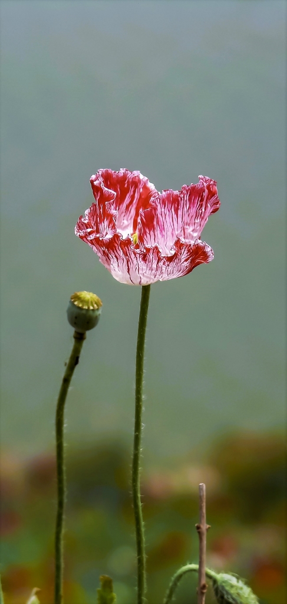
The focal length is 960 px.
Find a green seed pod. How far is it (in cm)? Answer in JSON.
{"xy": [83, 311], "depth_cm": 61.2}
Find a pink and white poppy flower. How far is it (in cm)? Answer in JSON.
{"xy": [147, 227], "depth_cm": 62.9}
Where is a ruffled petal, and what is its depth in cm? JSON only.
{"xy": [148, 260], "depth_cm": 60.4}
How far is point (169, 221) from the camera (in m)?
0.632
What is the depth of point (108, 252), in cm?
61.5
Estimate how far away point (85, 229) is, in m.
0.623
